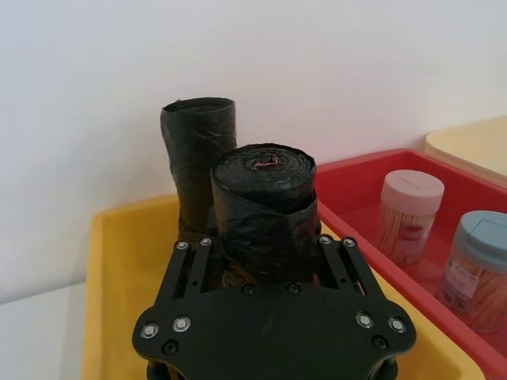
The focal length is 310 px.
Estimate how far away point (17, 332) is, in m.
0.254
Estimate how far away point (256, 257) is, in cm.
14.0
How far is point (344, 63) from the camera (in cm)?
31.1
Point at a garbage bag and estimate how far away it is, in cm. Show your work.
Pixel: (268, 225)
Opposite edges: (216, 218), (316, 210)
Size in pixels = √((316 − 216)² + (218 − 210)²) = 100 px
Real size ≈ 4.6 cm
Depth = focal length × real size ÷ size in pixels = 310 × 4.6 ÷ 100 = 14.3 cm
